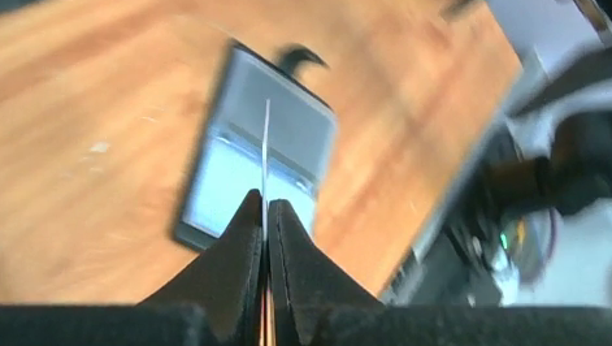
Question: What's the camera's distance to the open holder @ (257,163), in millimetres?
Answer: 382 mm

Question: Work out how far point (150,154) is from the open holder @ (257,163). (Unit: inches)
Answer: 3.0 in

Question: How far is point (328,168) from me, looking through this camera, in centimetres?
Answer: 44.4 cm

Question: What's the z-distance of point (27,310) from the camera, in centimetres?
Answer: 3.4 cm

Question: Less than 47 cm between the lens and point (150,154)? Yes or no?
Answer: Yes

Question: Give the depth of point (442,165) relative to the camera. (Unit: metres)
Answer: 0.562 m

